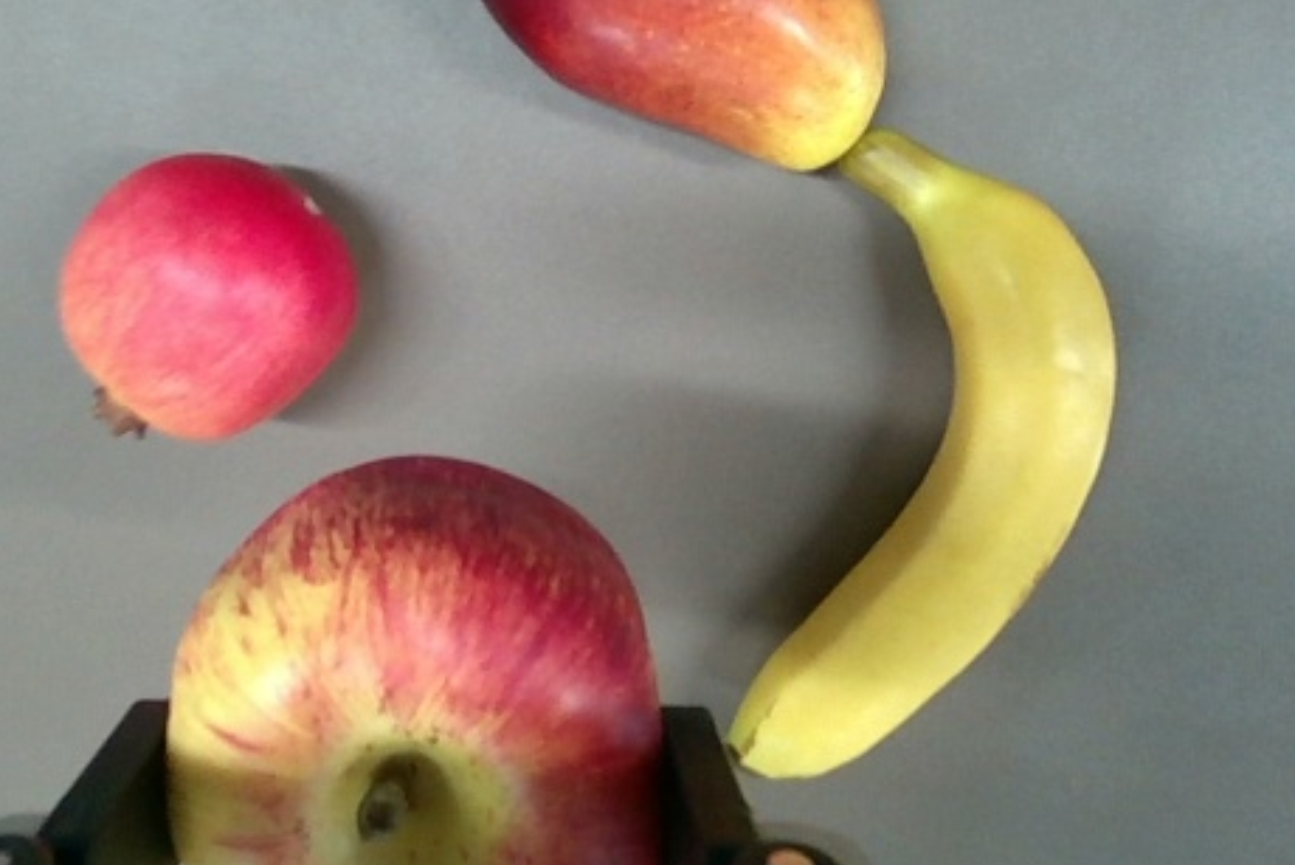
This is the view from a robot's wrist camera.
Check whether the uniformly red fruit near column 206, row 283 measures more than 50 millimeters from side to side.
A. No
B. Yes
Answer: B
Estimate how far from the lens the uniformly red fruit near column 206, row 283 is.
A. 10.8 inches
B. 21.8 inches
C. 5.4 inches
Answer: A
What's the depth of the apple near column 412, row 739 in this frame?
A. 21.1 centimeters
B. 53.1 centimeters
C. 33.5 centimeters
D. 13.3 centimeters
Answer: D
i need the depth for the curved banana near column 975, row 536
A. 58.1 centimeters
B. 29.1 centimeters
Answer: B
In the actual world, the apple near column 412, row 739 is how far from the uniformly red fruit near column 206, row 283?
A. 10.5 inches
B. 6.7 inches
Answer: B
